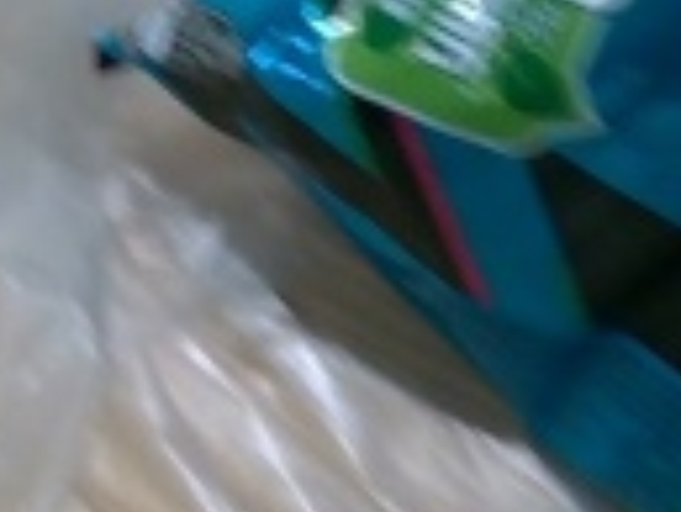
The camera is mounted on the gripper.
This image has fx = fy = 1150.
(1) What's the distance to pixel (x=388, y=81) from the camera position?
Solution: Estimated at 157 mm.
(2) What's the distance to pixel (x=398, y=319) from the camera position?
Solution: Estimated at 195 mm.
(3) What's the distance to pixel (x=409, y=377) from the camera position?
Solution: Estimated at 191 mm.
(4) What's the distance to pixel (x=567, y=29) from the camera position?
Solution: Estimated at 148 mm.
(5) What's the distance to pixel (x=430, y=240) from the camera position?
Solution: Estimated at 169 mm.
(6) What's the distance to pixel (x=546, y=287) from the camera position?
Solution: Estimated at 170 mm.
